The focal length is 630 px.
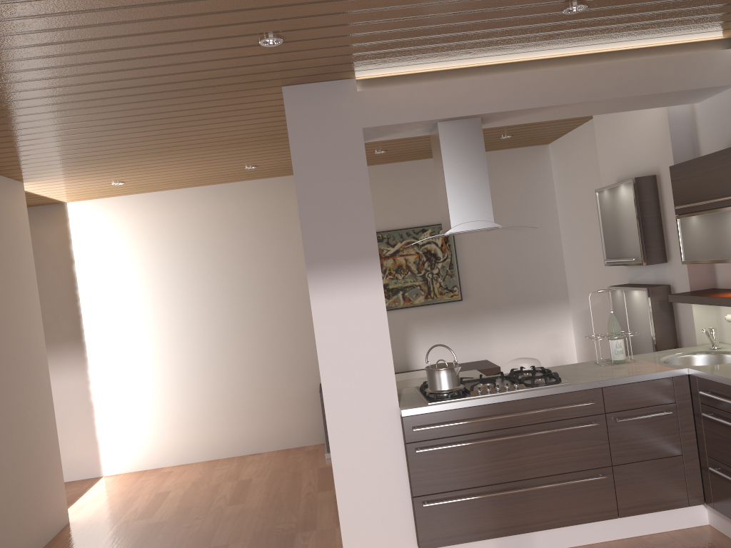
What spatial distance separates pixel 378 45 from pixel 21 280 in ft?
11.0

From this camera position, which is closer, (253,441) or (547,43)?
(547,43)

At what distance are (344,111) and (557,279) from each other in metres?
3.84

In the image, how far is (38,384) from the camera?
189 inches

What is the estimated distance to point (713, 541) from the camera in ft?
11.0

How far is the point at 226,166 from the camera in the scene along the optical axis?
17.8ft

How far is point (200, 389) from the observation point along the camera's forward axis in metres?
6.26

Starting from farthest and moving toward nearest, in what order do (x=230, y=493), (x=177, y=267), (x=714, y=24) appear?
(x=177, y=267) → (x=230, y=493) → (x=714, y=24)

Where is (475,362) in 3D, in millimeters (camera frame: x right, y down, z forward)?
(1092, 886, 6310)

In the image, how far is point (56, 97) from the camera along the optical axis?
122 inches

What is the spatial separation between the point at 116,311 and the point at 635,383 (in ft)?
15.7

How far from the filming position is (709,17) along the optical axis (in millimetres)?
3184

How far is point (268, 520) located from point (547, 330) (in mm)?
3452

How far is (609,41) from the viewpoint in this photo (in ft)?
11.0

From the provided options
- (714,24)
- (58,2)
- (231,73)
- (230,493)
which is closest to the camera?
(58,2)

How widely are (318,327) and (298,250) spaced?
3.00m

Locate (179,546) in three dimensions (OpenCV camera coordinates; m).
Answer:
(-1.24, 1.82, 4.23)

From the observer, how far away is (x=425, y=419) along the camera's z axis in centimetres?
336

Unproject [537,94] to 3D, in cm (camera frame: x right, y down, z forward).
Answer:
(95, -99, 348)

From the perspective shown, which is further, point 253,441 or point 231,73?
point 253,441

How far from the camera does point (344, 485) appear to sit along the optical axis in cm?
341

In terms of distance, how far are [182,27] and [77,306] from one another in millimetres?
4448
